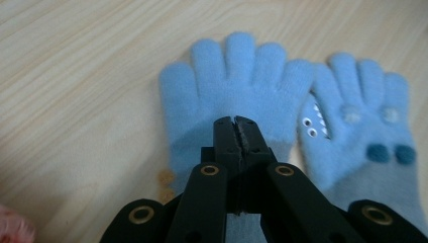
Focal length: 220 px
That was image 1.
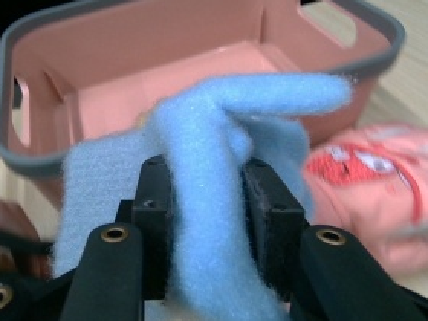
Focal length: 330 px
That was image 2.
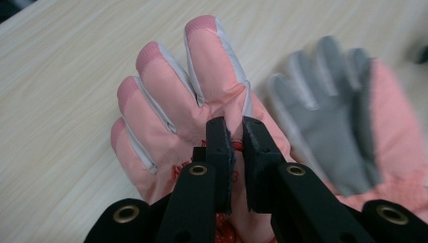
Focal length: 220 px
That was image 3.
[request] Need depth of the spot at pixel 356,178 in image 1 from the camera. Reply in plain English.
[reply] Its depth is about 5.1 inches.
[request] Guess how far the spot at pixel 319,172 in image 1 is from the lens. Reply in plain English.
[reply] About 5.2 inches from the camera.
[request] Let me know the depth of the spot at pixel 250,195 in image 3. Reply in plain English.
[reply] Approximately 3.4 inches.
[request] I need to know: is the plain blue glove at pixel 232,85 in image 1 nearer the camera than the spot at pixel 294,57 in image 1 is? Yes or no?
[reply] Yes.
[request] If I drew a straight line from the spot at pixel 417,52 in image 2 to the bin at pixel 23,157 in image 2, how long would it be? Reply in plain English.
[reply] I get 15.0 inches.
